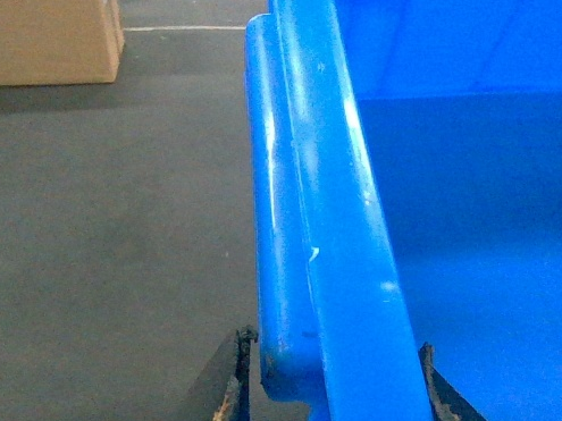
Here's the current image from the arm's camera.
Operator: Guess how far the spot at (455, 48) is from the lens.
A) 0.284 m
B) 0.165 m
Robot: A
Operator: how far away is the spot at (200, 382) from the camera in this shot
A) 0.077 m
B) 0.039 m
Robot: A
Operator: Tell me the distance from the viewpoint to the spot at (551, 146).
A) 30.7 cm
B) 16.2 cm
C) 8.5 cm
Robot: A
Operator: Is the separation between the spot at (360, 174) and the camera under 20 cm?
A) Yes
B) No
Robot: A
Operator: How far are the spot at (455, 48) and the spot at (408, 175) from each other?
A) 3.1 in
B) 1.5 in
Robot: A
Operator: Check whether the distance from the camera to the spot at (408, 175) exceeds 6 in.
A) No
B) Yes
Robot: B
